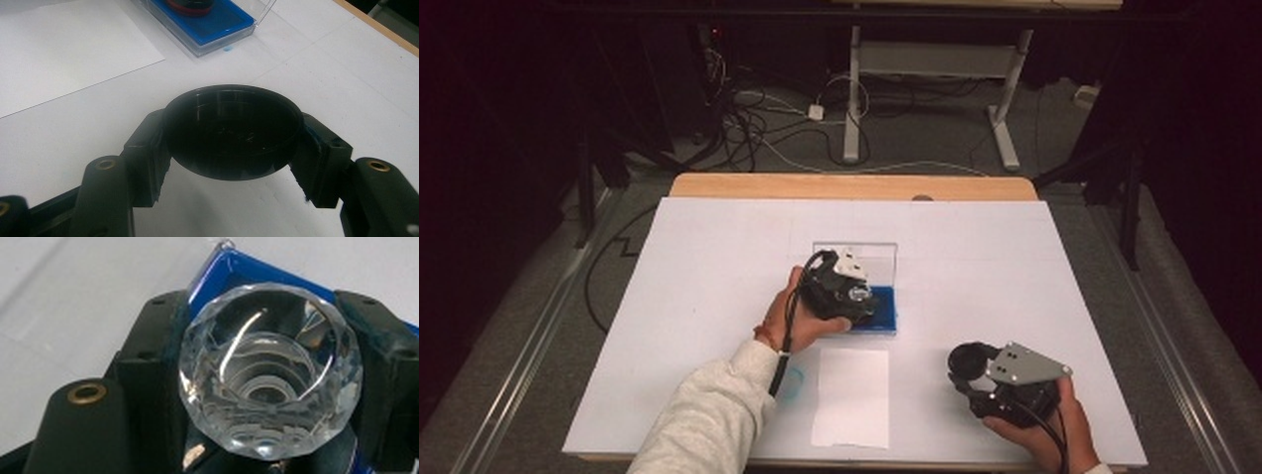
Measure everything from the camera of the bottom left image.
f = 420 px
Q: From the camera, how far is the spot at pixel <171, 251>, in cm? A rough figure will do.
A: around 18 centimeters
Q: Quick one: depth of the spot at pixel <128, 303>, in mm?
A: around 176 millimeters
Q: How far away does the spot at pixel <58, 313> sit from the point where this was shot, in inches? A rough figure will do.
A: around 7 inches
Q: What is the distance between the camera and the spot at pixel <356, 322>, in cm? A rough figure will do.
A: around 9 centimeters
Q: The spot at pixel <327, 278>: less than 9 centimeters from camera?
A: no
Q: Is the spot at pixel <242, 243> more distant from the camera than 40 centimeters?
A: no
